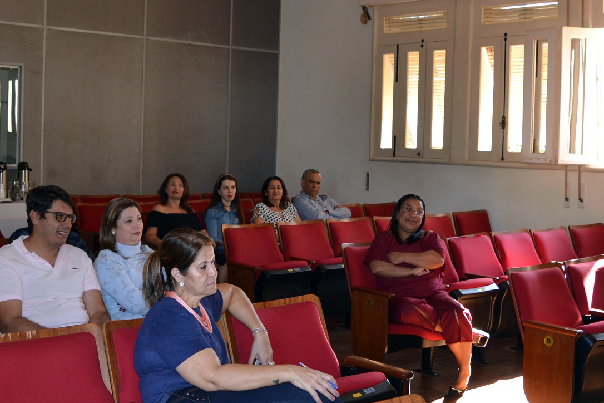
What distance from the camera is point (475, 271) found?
20.0 ft

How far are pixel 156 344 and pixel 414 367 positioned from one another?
3.21m

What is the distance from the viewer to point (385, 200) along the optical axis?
9.51 m

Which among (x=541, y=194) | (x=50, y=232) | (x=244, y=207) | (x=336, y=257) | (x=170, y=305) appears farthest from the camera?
(x=244, y=207)

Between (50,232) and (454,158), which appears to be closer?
(50,232)

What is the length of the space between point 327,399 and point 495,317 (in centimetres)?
356

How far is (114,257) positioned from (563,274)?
2.62 meters

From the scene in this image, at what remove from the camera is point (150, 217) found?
624 cm

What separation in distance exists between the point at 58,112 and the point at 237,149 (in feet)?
8.38

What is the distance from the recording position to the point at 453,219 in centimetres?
802

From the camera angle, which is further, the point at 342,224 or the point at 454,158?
the point at 454,158

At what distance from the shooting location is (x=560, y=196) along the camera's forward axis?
8059 mm

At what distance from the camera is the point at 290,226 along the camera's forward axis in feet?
21.3

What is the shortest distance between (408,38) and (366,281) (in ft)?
15.2

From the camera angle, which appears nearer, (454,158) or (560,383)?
(560,383)

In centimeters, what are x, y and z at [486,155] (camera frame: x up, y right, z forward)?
(48, 192, 861)

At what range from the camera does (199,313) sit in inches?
113

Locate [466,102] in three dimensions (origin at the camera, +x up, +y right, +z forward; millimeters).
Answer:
(1065, 1744, 8748)

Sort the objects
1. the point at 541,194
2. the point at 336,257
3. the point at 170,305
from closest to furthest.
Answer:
the point at 170,305
the point at 336,257
the point at 541,194

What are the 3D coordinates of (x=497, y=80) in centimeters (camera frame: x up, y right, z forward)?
(125, 200, 847)

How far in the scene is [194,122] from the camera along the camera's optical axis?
1006 centimetres

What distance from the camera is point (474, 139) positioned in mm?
8720

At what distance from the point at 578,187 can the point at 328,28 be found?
3.75 metres
